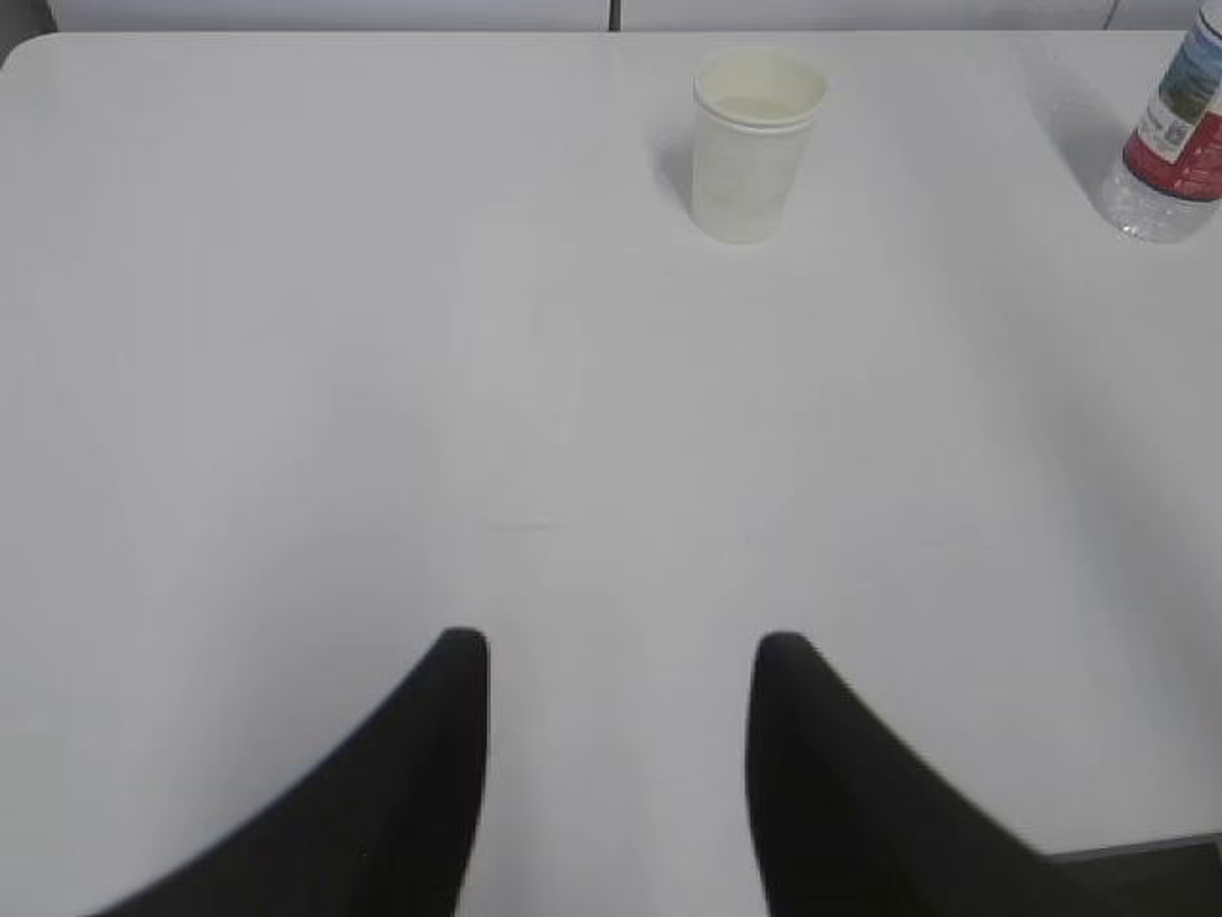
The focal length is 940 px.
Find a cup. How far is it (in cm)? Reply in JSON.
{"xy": [757, 94], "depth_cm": 52.6}
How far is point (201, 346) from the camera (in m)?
0.467
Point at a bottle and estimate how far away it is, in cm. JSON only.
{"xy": [1159, 191], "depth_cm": 53.2}
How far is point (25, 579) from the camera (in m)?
0.383
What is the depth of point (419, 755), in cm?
8.8
